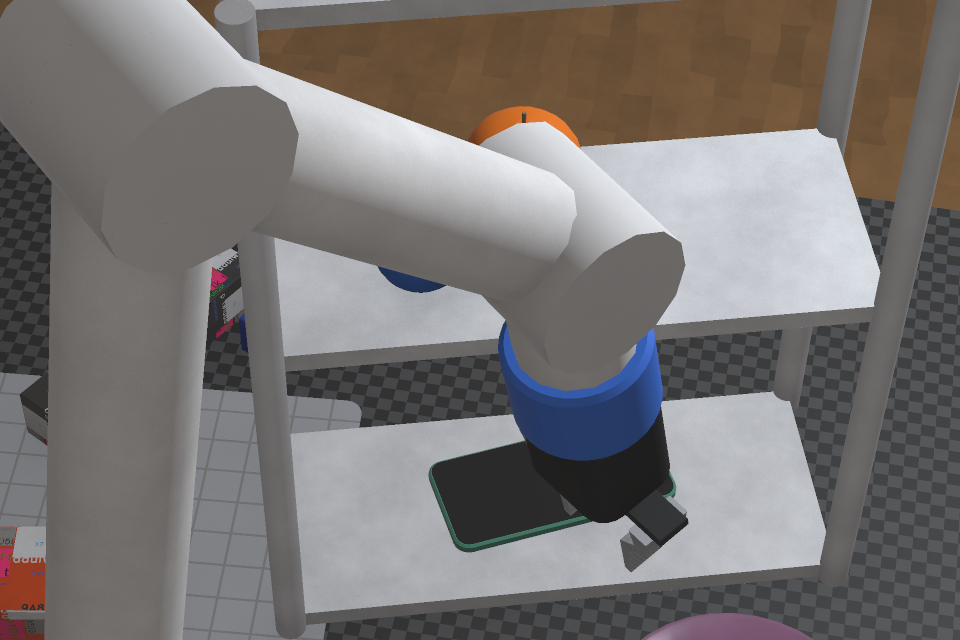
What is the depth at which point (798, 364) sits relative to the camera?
1.586 m

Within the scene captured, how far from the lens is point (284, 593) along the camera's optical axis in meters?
1.452

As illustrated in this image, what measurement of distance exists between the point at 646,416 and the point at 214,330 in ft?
2.179

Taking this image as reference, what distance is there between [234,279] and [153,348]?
839 millimetres

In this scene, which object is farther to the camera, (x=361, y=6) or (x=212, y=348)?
(x=212, y=348)

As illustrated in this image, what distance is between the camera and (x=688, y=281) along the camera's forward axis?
4.393 ft

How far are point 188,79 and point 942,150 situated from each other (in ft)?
1.986

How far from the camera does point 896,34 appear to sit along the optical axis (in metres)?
2.927

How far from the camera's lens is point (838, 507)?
4.801 ft

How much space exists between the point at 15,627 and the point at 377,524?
11.90 inches

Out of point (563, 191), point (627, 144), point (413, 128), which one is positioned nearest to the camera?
point (413, 128)

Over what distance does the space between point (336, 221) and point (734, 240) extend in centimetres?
57.0

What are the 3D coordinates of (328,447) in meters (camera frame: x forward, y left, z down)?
(1.583, 0.106, 0.090)

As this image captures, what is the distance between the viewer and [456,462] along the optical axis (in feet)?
5.133

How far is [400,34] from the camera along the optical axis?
2.917m

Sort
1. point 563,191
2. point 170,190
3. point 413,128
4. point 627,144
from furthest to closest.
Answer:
point 627,144, point 563,191, point 413,128, point 170,190

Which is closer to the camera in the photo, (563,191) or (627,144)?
(563,191)

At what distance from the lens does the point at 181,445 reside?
86.0 centimetres

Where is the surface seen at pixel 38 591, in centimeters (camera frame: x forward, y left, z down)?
(131.4, 25.8, 15.8)

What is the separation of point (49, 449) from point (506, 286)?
19.8 centimetres

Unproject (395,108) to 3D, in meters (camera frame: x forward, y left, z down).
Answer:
(2.823, 0.106, -0.265)

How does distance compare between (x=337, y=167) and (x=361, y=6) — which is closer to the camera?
(x=337, y=167)

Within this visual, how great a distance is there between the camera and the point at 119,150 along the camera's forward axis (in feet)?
2.369
